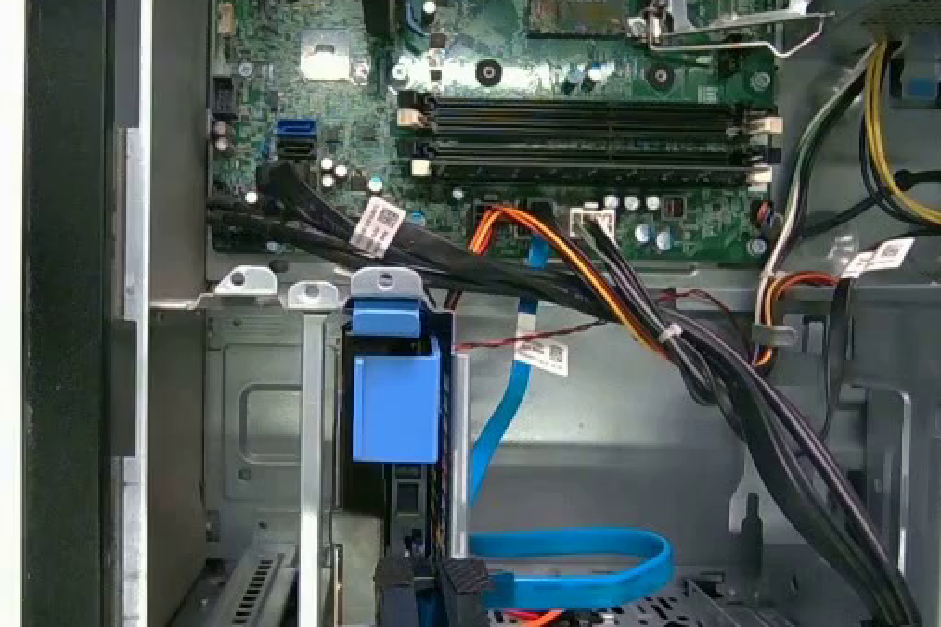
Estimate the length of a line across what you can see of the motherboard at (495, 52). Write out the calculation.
Actual span ≈ 24.4 cm
Edges: (214, 43), (774, 61)
Span in pixels = √((774 - 214)² + (61 - 43)²) = 560 px
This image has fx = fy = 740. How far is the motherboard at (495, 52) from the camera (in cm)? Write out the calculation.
Depth = focal length · actual span / span in pixels = 740 · 24.4 / 560 = 32.2 cm
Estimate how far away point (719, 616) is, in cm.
29.7
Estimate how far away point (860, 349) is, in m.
0.263
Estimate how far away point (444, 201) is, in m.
0.319
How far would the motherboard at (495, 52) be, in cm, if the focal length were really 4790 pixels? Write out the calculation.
Depth = focal length · actual span / span in pixels = 4790 · 24.4 / 560 = 208.7 cm
